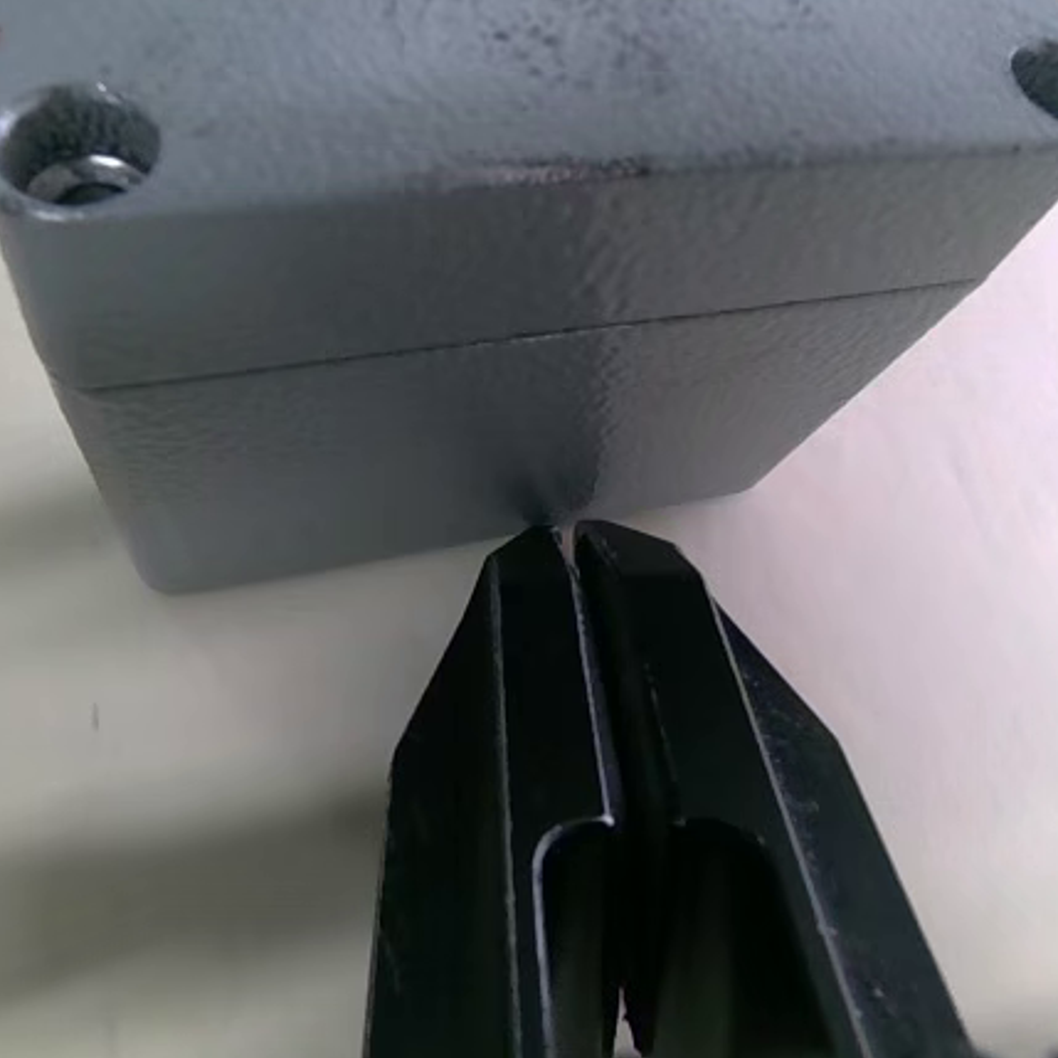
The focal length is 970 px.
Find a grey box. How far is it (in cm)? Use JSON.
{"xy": [420, 228], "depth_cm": 5.6}
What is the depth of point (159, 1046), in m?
0.084
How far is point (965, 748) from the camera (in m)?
0.107
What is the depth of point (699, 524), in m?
0.112
